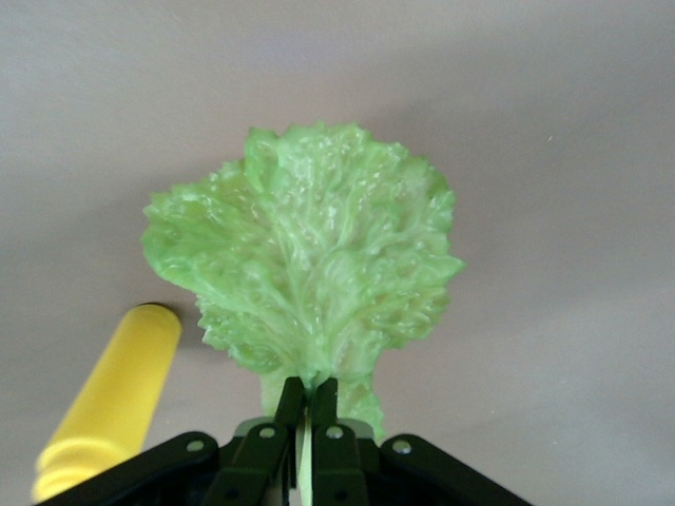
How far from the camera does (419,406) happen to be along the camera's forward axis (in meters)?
0.436

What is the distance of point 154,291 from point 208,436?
0.243 meters

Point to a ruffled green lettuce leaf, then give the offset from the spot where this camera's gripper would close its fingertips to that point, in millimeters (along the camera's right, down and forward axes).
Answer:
(311, 265), offset (0, -56, -6)

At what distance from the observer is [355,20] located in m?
0.260

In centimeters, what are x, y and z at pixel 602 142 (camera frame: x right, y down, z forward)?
(21.0, -8.9, 32.3)

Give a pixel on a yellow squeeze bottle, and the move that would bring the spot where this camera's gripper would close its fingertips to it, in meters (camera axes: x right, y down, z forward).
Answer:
(111,407), offset (-0.124, 0.031, 0.076)

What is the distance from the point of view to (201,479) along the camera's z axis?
10.5 centimetres

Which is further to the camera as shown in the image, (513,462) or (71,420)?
(513,462)

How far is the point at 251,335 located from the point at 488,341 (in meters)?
0.308

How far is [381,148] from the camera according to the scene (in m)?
0.156

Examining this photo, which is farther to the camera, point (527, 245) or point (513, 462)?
point (513, 462)

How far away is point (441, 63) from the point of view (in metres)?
0.279

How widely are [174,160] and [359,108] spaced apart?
13.4cm

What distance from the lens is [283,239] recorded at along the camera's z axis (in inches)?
6.05

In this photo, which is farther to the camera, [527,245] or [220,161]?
[527,245]

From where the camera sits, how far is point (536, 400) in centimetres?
45.7

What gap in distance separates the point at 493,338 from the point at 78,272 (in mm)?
373

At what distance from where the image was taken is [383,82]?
280mm

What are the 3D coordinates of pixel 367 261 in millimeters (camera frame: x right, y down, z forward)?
(11, 3, 164)
